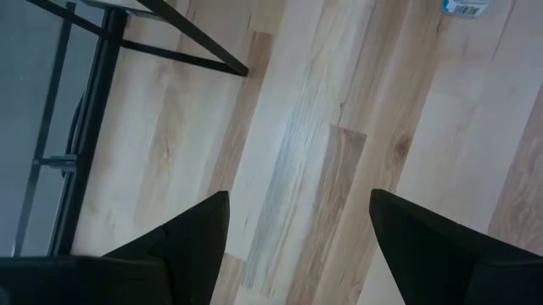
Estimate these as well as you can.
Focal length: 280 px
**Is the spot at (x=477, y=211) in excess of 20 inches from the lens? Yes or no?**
No.

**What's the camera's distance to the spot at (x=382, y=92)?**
~28.6 centimetres.

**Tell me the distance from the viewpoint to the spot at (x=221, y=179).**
~34.0 centimetres.

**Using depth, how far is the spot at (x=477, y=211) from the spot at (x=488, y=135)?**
~7.3 centimetres.

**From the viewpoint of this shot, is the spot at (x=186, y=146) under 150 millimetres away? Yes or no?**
No.

